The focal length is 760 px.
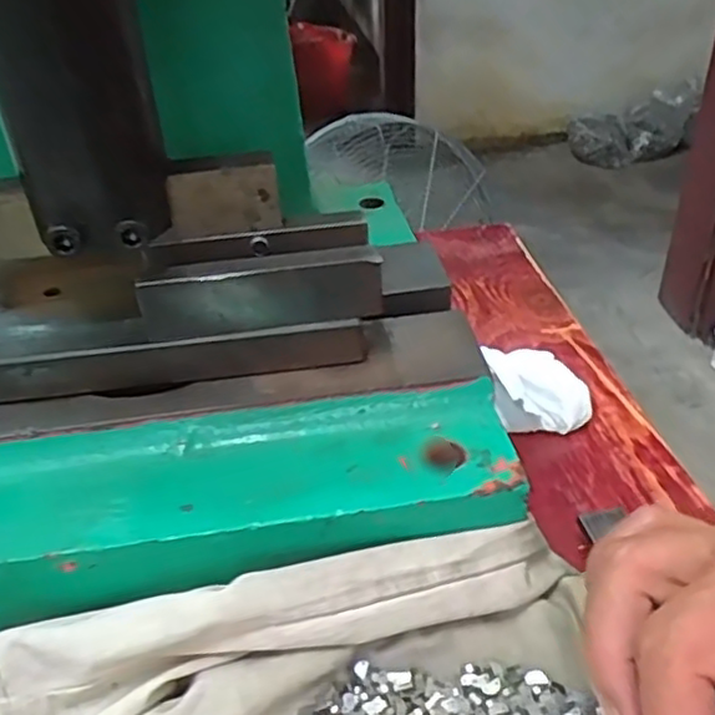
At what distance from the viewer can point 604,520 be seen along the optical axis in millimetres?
295

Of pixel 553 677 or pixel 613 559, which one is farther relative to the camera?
pixel 553 677

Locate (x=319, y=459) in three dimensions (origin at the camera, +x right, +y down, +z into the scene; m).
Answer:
(-0.013, 0.035, 0.266)

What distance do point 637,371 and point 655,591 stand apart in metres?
1.572

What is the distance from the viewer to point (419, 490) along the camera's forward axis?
25.4 cm

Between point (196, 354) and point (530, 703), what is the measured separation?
160mm

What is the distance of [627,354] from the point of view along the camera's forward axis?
5.714 ft

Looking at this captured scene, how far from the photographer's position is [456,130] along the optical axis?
9.254 ft

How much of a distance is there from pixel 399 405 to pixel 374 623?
7.7cm

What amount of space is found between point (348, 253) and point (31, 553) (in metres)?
0.142

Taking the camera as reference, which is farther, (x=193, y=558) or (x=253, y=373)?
(x=253, y=373)

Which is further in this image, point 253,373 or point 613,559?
point 253,373

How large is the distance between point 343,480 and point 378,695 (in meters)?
0.068

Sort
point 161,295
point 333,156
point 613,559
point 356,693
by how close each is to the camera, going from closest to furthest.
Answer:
1. point 613,559
2. point 356,693
3. point 161,295
4. point 333,156

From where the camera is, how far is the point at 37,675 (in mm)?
229

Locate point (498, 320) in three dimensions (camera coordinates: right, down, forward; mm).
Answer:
(80, -21, 432)

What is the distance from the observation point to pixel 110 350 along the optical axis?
10.59 inches

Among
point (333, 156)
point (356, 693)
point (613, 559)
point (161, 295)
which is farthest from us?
point (333, 156)

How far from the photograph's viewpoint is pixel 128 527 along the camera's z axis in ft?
0.795

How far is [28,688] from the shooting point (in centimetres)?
22.8

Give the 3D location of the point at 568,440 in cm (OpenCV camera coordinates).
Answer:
(9.8, 3.9, 35.4)

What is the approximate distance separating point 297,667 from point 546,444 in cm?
17.0

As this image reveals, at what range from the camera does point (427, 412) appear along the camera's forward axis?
10.95 inches
